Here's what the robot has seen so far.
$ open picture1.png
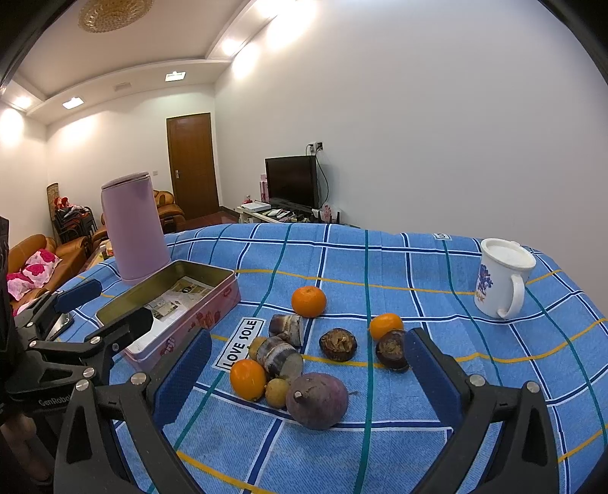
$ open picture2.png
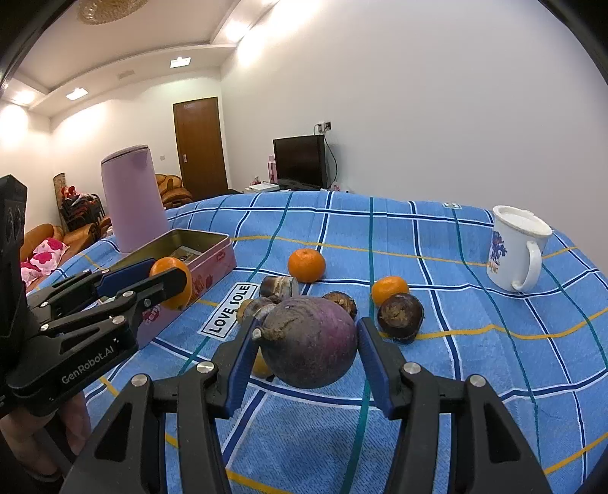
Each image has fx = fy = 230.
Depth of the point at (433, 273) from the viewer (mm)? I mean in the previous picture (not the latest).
361mm

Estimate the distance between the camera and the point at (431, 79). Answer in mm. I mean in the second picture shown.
846mm

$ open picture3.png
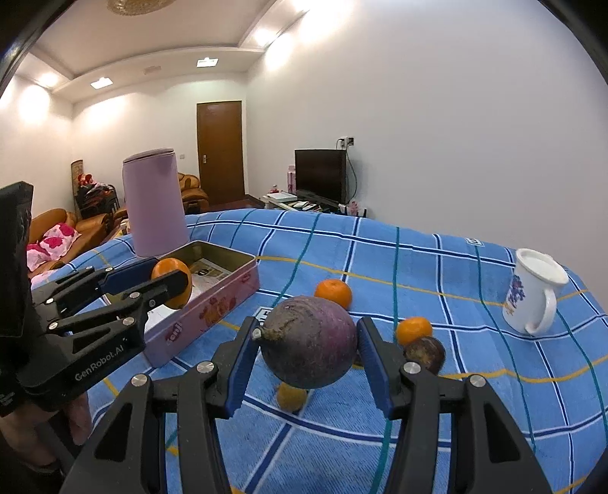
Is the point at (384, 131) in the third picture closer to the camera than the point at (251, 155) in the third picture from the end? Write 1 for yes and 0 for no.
1

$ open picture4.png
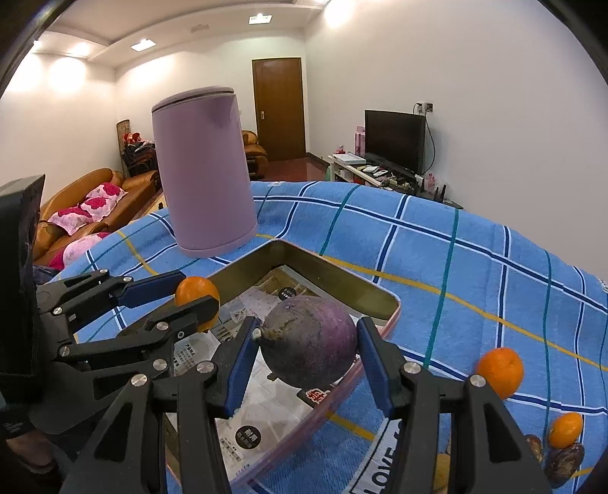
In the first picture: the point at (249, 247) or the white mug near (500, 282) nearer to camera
The white mug near (500, 282)

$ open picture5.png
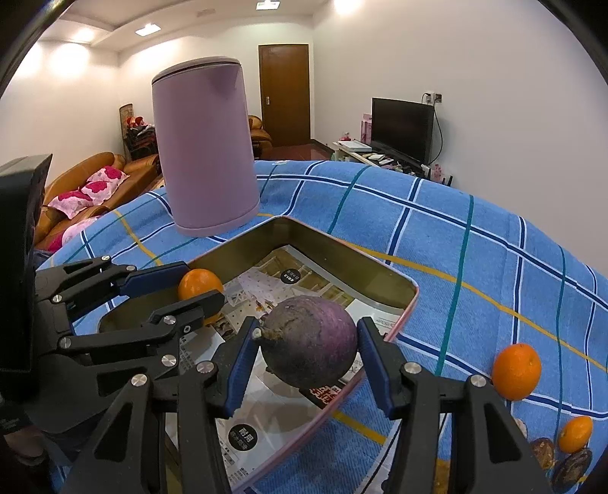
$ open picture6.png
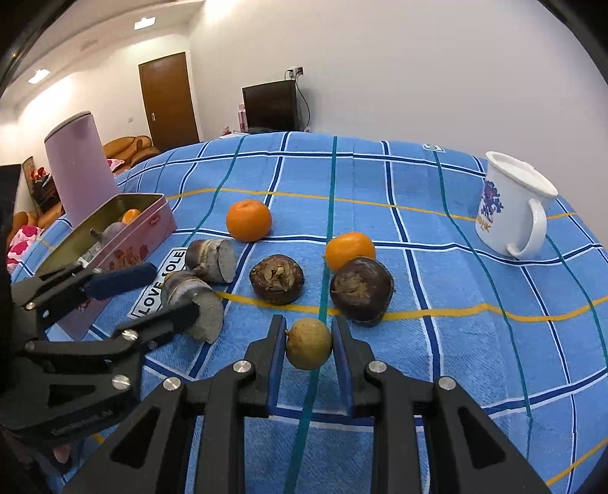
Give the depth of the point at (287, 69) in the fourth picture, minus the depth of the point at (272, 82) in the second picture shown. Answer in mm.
1040mm

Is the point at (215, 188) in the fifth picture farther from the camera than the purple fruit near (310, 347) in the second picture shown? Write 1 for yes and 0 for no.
1

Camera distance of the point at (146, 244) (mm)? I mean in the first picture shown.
405mm

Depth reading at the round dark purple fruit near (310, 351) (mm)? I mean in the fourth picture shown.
94mm

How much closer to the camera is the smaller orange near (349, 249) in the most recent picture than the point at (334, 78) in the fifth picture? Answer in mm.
2327mm

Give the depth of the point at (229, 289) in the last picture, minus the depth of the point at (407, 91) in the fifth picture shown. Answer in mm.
-1221mm

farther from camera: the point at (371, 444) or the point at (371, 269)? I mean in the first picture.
The point at (371, 269)

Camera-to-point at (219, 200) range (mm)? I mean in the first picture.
4320mm

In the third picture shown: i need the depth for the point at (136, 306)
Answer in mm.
108mm

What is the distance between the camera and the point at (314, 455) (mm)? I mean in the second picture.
107mm

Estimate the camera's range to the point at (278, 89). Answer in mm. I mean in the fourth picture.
3256mm

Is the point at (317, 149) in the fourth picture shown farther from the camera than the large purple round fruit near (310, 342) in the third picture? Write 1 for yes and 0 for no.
1

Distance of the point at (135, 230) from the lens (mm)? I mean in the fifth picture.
292mm

